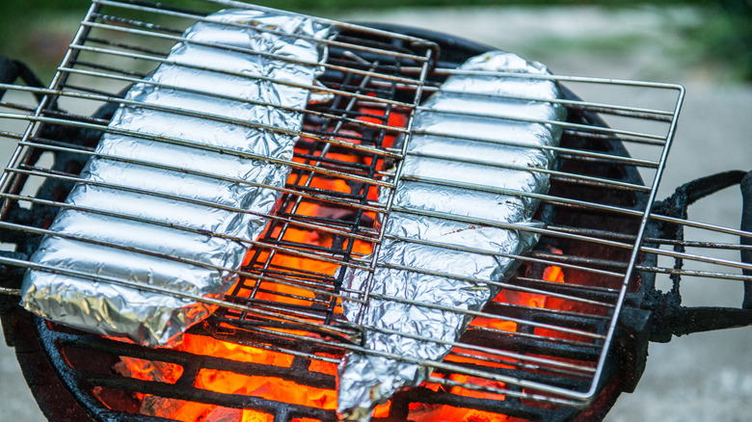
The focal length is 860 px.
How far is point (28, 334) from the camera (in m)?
0.67
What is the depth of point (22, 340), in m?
0.66
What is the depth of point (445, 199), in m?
0.69
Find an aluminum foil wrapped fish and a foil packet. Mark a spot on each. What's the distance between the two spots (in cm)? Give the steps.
Aluminum foil wrapped fish: pixel (174, 192), depth: about 67.4 cm
Foil packet: pixel (439, 224), depth: about 68.0 cm
Gap in the image plane: about 21.0 cm
Depth gap = 68.0 - 67.4 = 0.6 cm
Distance = sqrt(gap in the image plane^2 + depth gap^2) = sqrt(21.0^2 + 0.6^2) = 21.0 cm
